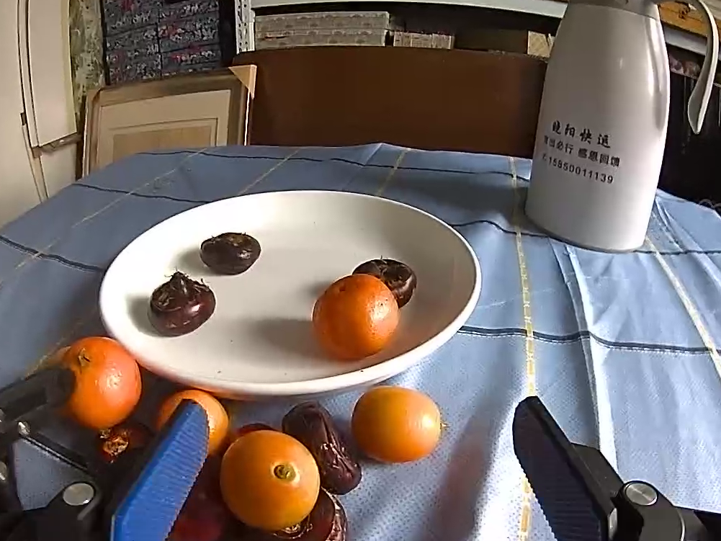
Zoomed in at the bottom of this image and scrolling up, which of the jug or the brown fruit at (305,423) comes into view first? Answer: the brown fruit
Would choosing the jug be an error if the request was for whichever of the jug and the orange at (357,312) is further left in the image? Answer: yes
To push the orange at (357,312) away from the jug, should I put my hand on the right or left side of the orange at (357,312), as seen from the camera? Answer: right
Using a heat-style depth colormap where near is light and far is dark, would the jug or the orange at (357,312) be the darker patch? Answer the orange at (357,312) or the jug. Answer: the jug
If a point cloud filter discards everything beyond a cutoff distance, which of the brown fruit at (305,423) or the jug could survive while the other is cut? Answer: the brown fruit
